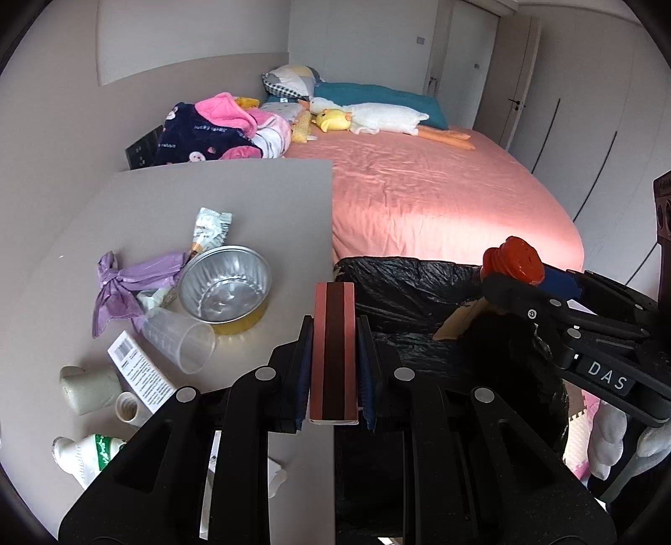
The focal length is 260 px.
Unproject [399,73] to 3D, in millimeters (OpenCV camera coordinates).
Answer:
(695, -2140, 2210)

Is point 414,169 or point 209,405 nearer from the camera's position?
point 209,405

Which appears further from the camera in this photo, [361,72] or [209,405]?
[361,72]

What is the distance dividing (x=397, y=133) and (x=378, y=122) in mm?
142

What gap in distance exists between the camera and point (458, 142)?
1.386 meters

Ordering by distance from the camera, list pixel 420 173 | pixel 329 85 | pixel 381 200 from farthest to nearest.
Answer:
pixel 329 85 > pixel 420 173 > pixel 381 200

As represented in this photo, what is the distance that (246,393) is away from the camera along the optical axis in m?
0.066

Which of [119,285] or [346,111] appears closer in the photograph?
[119,285]

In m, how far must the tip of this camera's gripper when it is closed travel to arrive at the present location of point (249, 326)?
0.102

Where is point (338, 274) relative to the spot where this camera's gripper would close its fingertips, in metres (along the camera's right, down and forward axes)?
(0.003, -0.025, 0.247)

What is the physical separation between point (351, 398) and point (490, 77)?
3533 millimetres

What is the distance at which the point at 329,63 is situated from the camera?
210.3cm

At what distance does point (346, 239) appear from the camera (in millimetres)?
900

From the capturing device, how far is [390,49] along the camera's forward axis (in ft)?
6.521

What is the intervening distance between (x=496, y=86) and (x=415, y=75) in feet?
3.183

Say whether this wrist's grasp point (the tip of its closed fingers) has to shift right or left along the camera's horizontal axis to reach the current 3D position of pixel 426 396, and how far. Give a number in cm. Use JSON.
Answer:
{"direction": "right", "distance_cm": 2.6}

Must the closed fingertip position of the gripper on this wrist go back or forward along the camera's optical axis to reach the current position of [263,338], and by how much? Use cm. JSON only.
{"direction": "forward", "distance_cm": 7.1}

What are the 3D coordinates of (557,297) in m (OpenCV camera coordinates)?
(0.109, 0.015, 0.093)

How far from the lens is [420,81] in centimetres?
226.9

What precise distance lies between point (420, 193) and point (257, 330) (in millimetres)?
911

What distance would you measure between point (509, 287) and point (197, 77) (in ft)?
3.356

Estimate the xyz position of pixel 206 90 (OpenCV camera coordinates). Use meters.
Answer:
(-0.492, -0.671, 0.719)

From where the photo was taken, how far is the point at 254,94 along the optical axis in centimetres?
127.7

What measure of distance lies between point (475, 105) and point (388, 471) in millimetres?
4312

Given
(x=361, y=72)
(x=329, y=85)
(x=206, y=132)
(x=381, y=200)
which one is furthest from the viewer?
(x=361, y=72)

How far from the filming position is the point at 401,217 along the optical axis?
870mm

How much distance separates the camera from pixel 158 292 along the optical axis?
185 millimetres
